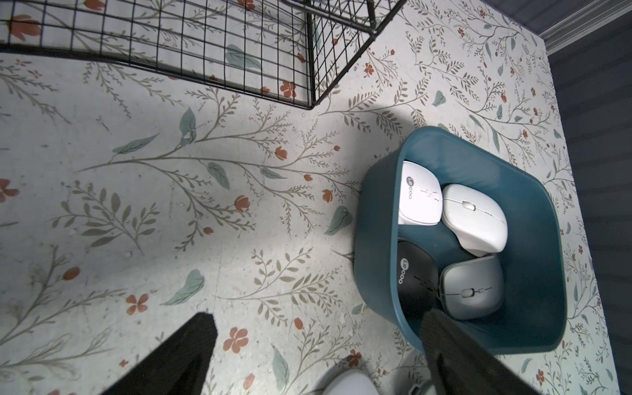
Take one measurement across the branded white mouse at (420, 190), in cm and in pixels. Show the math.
Real size ≈ 5.6 cm
Opposite edges: (419, 224), (422, 166)
Size in the image = √((422 - 419)² + (224 - 166)²) = 58 px
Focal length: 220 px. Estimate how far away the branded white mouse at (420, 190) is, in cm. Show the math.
Distance = focal length × real size / size in the image = 220 × 5.6 / 58 = 21.2 cm
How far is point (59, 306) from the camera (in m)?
0.126
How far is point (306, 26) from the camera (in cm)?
22.5
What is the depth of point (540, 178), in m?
0.385
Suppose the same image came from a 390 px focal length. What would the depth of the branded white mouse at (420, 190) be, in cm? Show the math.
Distance = focal length × real size / size in the image = 390 × 5.6 / 58 = 37.7 cm
